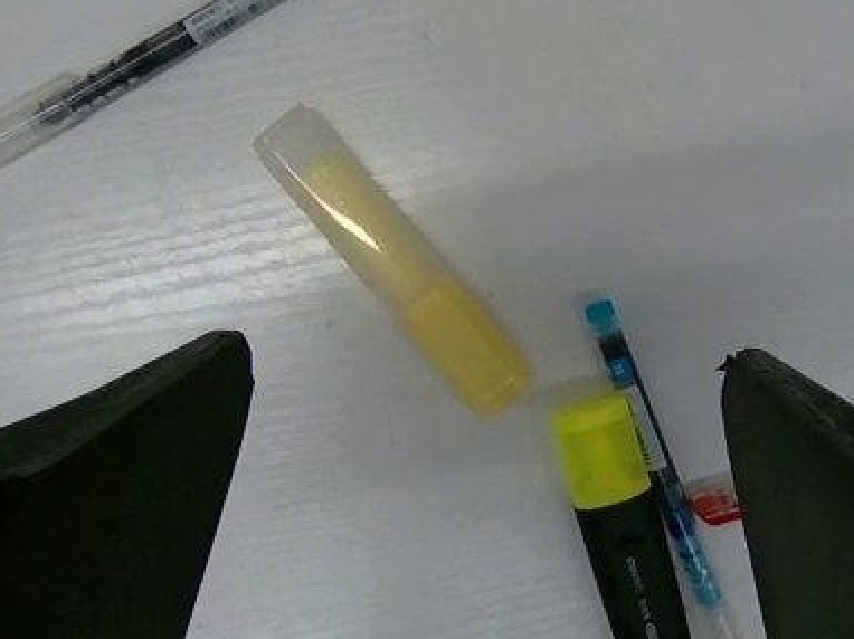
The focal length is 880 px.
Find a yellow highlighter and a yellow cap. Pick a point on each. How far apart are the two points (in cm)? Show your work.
Yellow highlighter: pixel (450, 320), depth: about 28.2 cm
Yellow cap: pixel (598, 441), depth: about 28.5 cm
Offset in the image plane: about 6.2 cm
Depth offset = 28.5 - 28.2 = 0.3 cm
Distance = sqrt(offset in the image plane^2 + depth offset^2) = sqrt(6.2^2 + 0.3^2) = 6.2 cm
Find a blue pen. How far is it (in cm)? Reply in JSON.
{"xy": [622, 374], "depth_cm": 29.4}
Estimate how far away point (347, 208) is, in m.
0.283
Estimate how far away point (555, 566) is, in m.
0.301
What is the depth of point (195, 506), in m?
0.128
